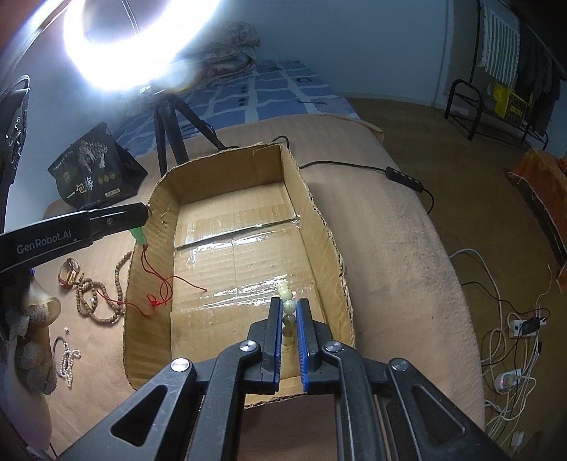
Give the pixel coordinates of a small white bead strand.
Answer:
[67, 358]

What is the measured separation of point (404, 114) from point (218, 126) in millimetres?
1355

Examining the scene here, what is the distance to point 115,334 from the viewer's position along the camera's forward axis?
0.193 m

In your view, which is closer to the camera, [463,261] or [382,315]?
[382,315]

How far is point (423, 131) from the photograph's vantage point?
3.314 ft

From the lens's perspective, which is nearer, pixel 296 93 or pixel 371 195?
pixel 371 195

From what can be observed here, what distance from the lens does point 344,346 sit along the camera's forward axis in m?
0.079

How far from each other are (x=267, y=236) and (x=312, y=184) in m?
0.105

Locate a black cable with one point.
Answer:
[355,166]

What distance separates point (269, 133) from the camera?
386mm

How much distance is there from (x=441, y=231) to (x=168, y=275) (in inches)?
31.08

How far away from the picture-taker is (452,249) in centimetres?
57.5

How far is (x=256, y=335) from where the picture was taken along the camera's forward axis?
0.292ft

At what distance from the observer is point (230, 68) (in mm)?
718

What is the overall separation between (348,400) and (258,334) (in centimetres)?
5.0

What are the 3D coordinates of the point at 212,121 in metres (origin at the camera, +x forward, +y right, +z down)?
(0.497, -0.198, -0.338)

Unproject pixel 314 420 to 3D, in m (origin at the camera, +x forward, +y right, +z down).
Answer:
(0.142, 0.025, 0.149)

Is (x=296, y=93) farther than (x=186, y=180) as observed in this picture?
Yes

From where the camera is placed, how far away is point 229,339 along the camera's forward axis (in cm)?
18.2
